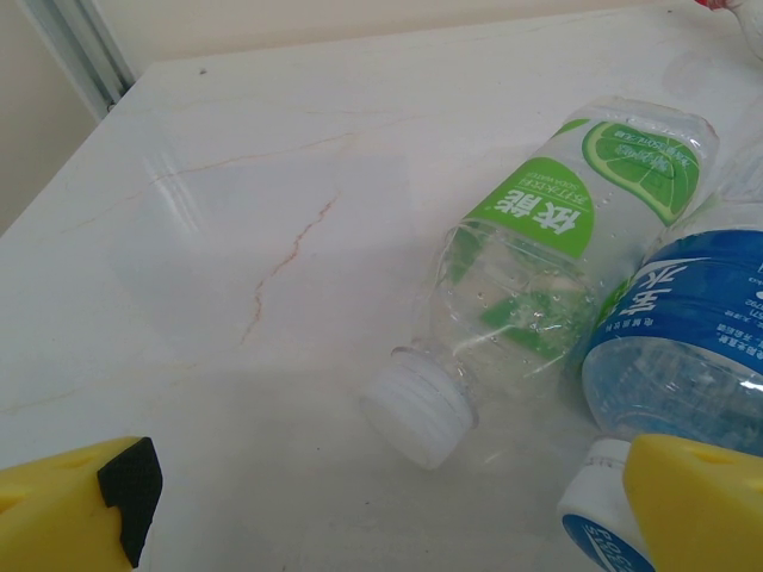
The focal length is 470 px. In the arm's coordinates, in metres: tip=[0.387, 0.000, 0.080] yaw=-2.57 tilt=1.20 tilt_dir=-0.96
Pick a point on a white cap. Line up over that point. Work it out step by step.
White cap: pixel (414, 404)
Spot straight below the gripper: (415, 546)
Offset right in the picture ≈ 0.004 m
Offset up in the picture ≈ 0.025 m
Picture right, in the arm's axes = (cos(yaw), sin(yaw)) = (cos(-2.57), sin(-2.57)) = (-0.841, -0.541)
Picture up, in the arm's axes = (-sin(yaw), cos(yaw)) = (0.541, -0.841)
Move = offset right · picture right + offset up · picture up = 0.004 · (-0.841, -0.541) + 0.025 · (0.541, -0.841) = (0.010, -0.023) m
Target = tip + move = (0.387, 0.000) + (0.010, -0.023) = (0.397, -0.023) m
Length of the move = √(0.010² + (-0.023)²) = 0.025 m
Lined up before moving (within 0.02 m)? 0.025 ≥ 0.02, so no
